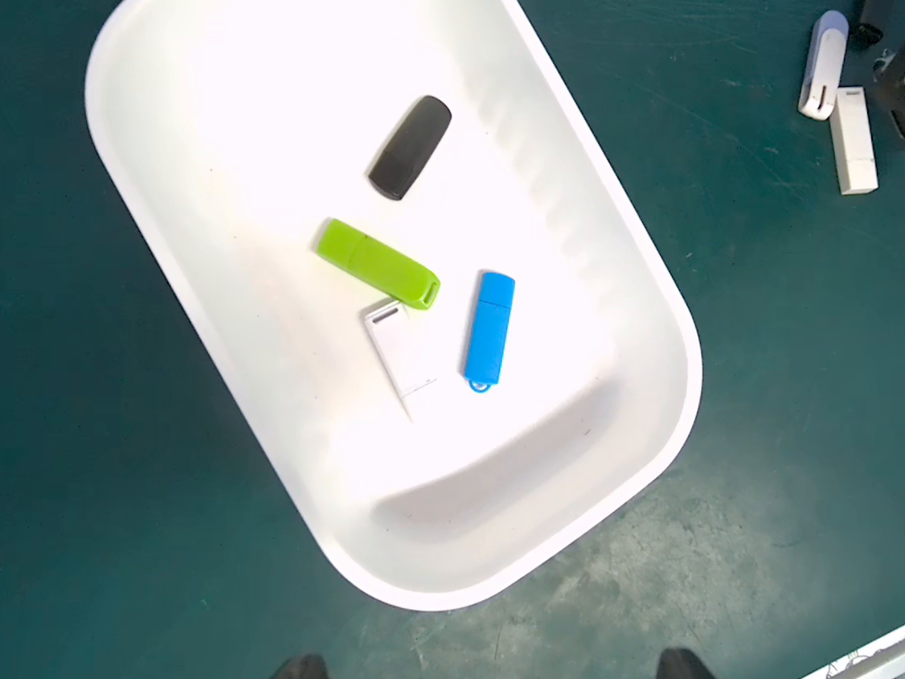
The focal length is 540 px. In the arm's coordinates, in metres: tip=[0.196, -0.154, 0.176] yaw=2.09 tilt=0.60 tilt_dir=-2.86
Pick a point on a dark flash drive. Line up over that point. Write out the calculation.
Dark flash drive: pixel (406, 154)
Spot straight below the gripper: (445, 490)
Offset right in the picture ≈ -0.020 m
Offset up in the picture ≈ 0.146 m
Picture right, in the arm's axes = (cos(yaw), sin(yaw)) = (cos(2.09), sin(2.09)) = (-0.496, 0.868)
Picture up, in the arm's axes = (-sin(yaw), cos(yaw)) = (-0.868, -0.496)
Move = offset right * picture right + offset up * picture up = -0.020 * (-0.496, 0.868) + 0.146 * (-0.868, -0.496) = (-0.117, -0.090) m
Goal = tip + move = (0.196, -0.154) + (-0.117, -0.090) = (0.079, -0.244) m
Distance to move = sqrt((-0.117)^2 + (-0.090)^2) = 0.148 m
Lined up to begin with (within 0.02 m)? 0.148 >= 0.02, so no
